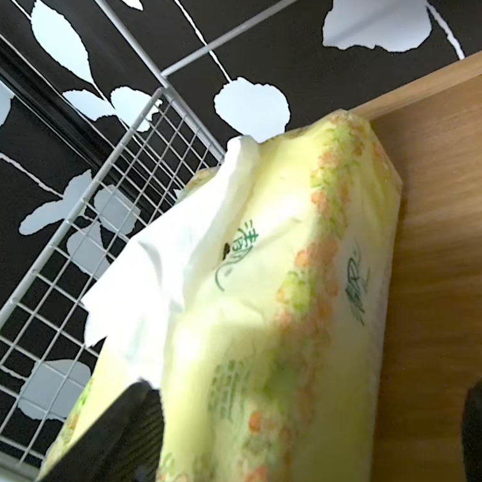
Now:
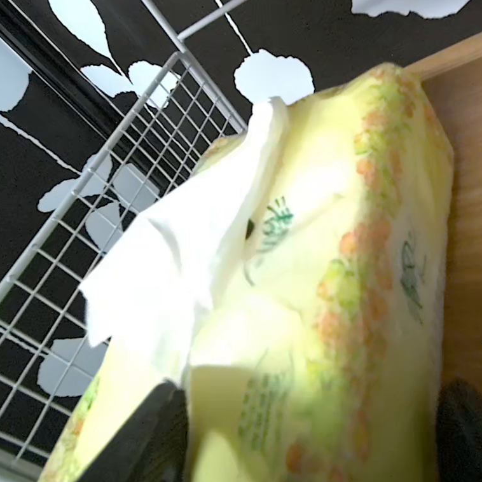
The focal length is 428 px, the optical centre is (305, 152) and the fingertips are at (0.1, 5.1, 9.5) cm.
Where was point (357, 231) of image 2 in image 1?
[309, 249]
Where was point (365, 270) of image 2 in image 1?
[315, 280]
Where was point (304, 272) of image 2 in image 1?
[265, 281]
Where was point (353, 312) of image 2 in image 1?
[304, 312]
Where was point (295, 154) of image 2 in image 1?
[263, 185]
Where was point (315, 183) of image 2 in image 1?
[278, 209]
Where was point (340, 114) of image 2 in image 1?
[301, 153]
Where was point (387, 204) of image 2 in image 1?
[335, 227]
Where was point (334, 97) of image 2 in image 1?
[298, 138]
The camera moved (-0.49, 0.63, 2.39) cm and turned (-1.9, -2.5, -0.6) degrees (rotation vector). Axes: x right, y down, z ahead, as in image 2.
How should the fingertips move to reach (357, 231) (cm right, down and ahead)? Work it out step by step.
Match in image 1: (309, 249)
Lens distortion: small
Without the rotation = (309, 249) rotated by (1.9, 2.5, 0.6) degrees = (327, 234)
Disparity in x = 327 - 357 = -30 px
Pixels from centre = 327 - 305 = 22 px
Depth = (focal length · move right - pixels from centre · move ahead) / disparity = (428 · (-0.49) - 22 · 2.39) / (-30) = (-209.72 - 52.58) / (-30) = -262.3 / (-30) = 8.7 cm
Right of the camera = (x - centre x) · depth / focal length = (357 - 305) · 8.7 / 428 = 1.1 cm
Down from the camera = (y - centre y) · depth / focal length = (231 - 152) · 8.7 / 428 = 1.6 cm
From the fingertips = (right, down, depth) - fingertips = (1.1, 1.6, 8.7) - (0.1, 5.1, 9.5) = (1.0, -3.5, -0.8) cm
Would the fingertips close on that exact spot? no
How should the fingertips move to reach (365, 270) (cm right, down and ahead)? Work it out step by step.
Match in image 1: (315, 280)
Lens distortion: small
Without the rotation = (315, 280) rotated by (1.9, 2.5, 0.6) degrees = (332, 265)
Disparity in x = 332 - 365 = -33 px
Pixels from centre = 332 - 305 = 27 px
Depth = (focal length · move right - pixels from centre · move ahead) / disparity = (428 · (-0.49) - 27 · 2.39) / (-33) = (-209.72 - 64.53) / (-33) = -274.25 / (-33) = 8.3 cm
Right of the camera ≈ 1.2 cm
Down from the camera ≈ 2.1 cm
From the fingertips = (right, down, depth) - fingertips = (1.2, 2.1, 8.3) - (0.1, 5.1, 9.5) = (1.1, -3.0, -1.2) cm
Would the fingertips close on that exact spot? no
